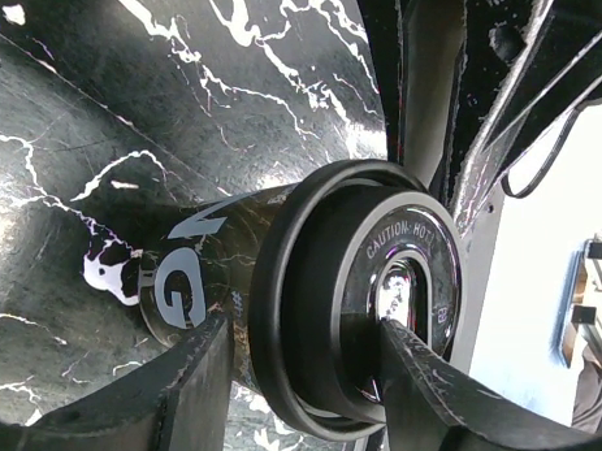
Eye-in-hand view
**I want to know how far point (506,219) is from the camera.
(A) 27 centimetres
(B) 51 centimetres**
(B)

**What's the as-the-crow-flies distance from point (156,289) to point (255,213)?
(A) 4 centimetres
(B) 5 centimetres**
(B)

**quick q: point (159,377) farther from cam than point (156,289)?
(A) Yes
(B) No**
(B)

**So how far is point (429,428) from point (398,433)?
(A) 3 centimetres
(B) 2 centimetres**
(A)

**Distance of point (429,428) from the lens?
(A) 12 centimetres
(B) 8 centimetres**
(B)

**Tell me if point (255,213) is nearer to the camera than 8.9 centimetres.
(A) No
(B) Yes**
(A)

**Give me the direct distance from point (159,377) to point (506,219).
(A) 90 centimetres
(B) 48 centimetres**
(B)

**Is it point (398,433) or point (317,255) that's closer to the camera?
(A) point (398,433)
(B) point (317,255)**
(A)

